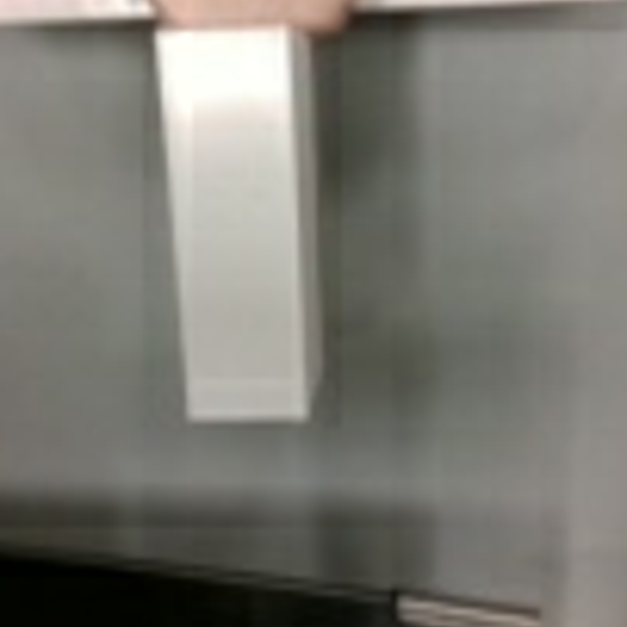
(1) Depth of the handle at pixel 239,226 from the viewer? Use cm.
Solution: 14.4 cm
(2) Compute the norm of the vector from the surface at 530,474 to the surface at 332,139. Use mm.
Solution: 93 mm
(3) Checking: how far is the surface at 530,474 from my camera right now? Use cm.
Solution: 22.5 cm
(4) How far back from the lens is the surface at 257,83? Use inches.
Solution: 5.5 in
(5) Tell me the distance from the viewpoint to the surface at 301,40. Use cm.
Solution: 15.2 cm
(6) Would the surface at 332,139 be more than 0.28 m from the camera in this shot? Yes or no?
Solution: No
